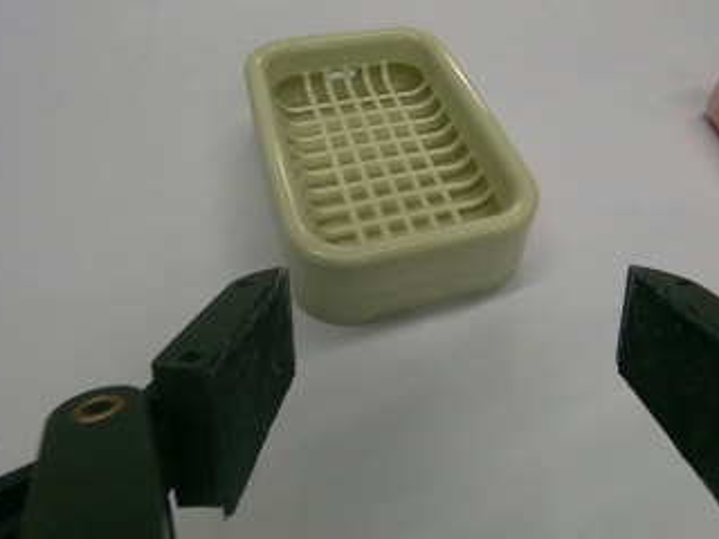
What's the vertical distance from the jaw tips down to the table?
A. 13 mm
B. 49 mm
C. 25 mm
B
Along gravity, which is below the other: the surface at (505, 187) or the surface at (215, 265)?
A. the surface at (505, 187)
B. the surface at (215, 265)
B
